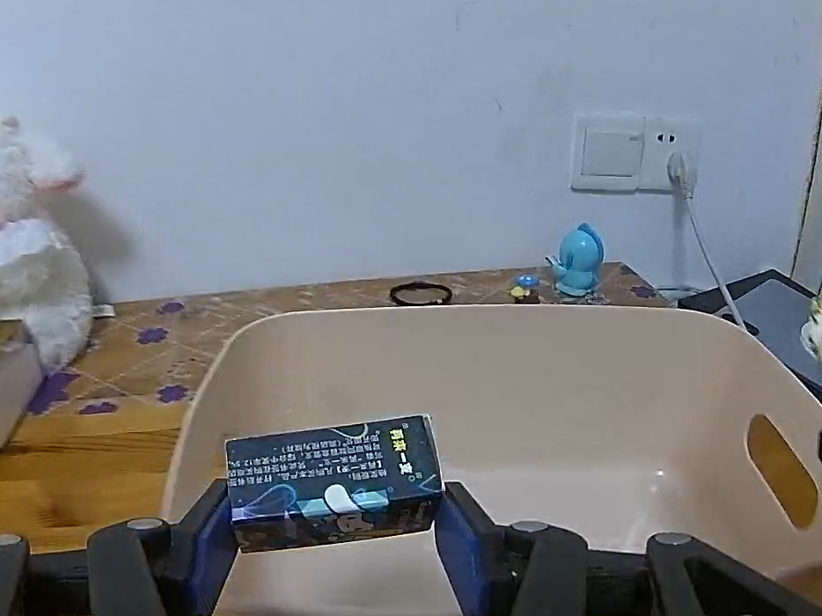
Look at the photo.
How wide is the tissue box near column 355, row 480, for grasping purposes? (in mm)
Answer:
26 mm
Pick the farther one: the tissue box near column 355, row 480 or the large beige tub near column 614, row 425.
Answer:
the large beige tub
The tissue box near column 355, row 480, length end to end? (in mm)
Answer:
47 mm
